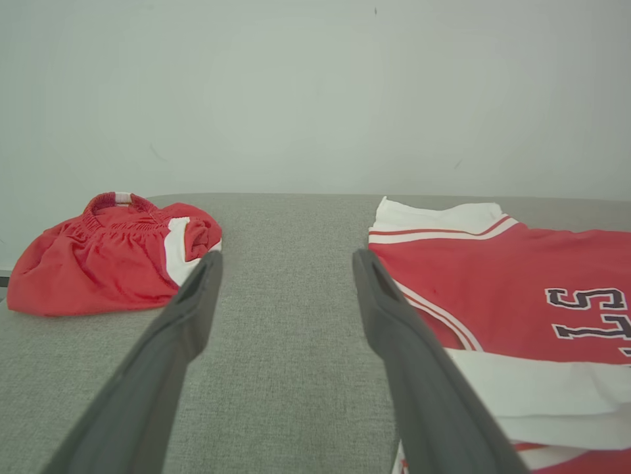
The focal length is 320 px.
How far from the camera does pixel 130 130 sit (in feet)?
1.898

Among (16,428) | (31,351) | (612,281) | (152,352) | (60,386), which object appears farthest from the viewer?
(612,281)

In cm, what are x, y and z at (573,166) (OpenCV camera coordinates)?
(48.6, -13.2, 63.8)

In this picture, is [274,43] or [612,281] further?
[274,43]

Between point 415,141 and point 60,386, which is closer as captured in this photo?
point 60,386

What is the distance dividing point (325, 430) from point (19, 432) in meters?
0.189

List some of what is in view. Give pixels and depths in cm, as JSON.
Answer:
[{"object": "garment", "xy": [553, 276], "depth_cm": 29.4}]

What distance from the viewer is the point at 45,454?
0.519 feet

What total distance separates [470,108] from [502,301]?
0.439 meters

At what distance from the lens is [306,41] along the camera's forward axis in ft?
1.742

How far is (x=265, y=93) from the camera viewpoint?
563mm

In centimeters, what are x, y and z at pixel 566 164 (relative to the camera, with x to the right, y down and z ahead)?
(47.2, -13.6, 63.5)

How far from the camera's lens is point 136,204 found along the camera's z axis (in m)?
0.380

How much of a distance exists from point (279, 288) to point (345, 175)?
1.325 feet

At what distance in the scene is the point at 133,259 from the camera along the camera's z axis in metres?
0.265

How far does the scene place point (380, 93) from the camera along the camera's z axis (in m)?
0.571

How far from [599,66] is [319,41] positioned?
470mm

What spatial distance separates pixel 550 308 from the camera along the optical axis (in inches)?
10.29
